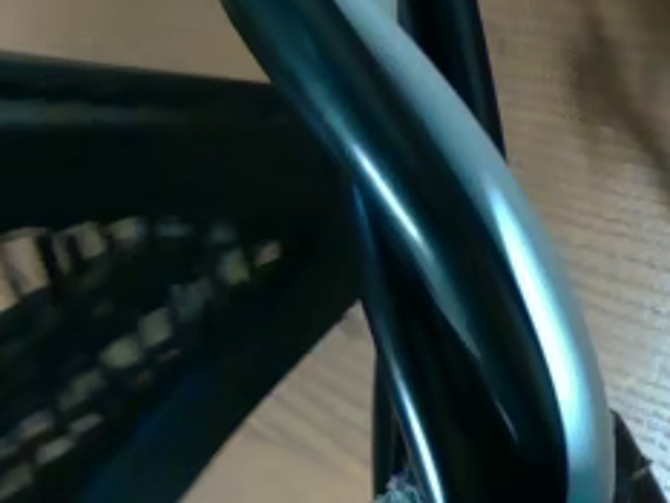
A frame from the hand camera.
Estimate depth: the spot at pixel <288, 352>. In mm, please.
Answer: 116
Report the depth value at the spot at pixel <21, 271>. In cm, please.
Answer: 9.5
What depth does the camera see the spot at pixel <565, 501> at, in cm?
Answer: 7.4
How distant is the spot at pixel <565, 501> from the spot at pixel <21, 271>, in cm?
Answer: 5.5
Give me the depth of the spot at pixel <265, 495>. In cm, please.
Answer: 35.0
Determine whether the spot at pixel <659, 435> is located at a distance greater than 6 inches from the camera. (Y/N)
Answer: Y.
